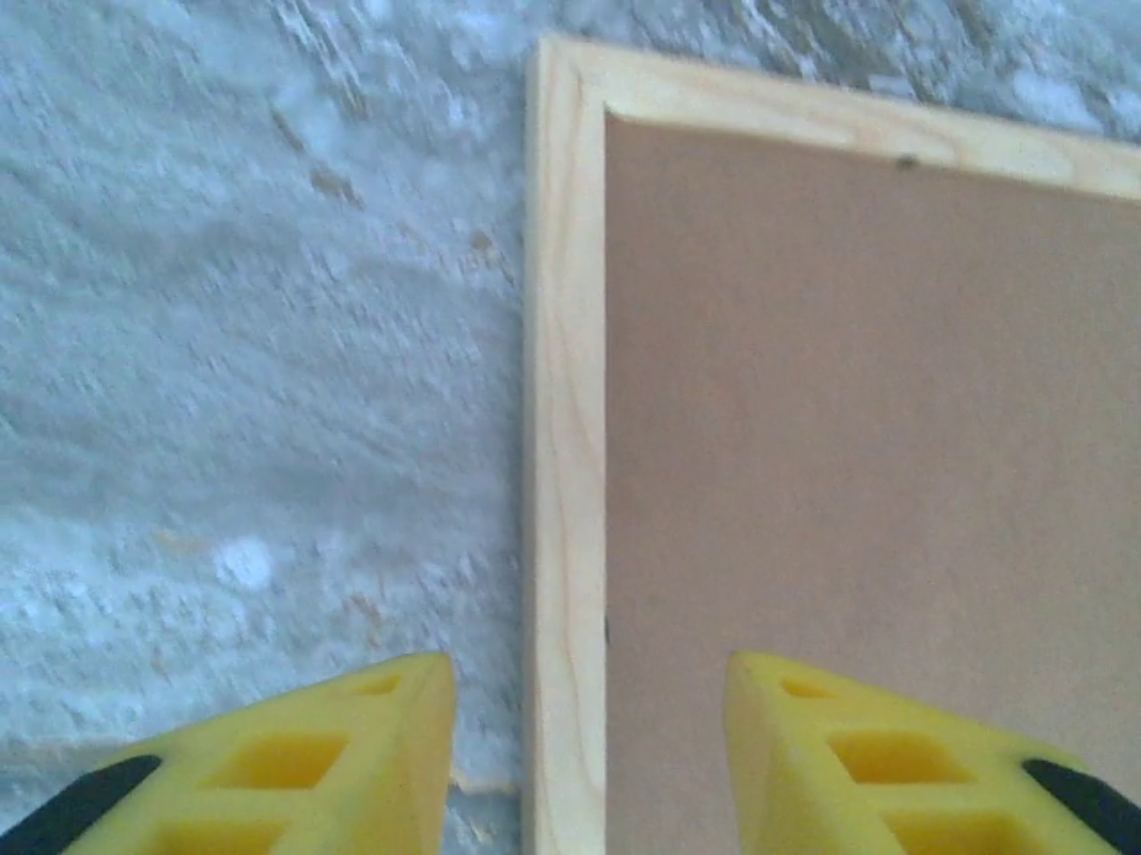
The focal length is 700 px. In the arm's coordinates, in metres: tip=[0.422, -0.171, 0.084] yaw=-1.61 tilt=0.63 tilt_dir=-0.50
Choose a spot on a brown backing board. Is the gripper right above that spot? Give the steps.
Brown backing board: pixel (833, 373)
Spot straight below the gripper: (498, 618)
Offset right in the picture ≈ 0.088 m
Offset up in the picture ≈ 0.059 m
Picture right, in the arm's axes = (cos(yaw), sin(yaw)) = (cos(-1.61), sin(-1.61)) = (-0.039, -0.999)
Picture up, in the arm's axes = (-sin(yaw), cos(yaw)) = (0.999, -0.039)
Move = offset right × picture right + offset up × picture up = 0.088 × (-0.039, -0.999) + 0.059 × (0.999, -0.039) = (0.056, -0.090) m
New position = tip + move = (0.422, -0.171) + (0.056, -0.090) = (0.478, -0.261) m
Length of the move = √(0.056² + (-0.090)²) = 0.106 m
Lined up (within 0.02 m)? 0.106 ≥ 0.02, so no
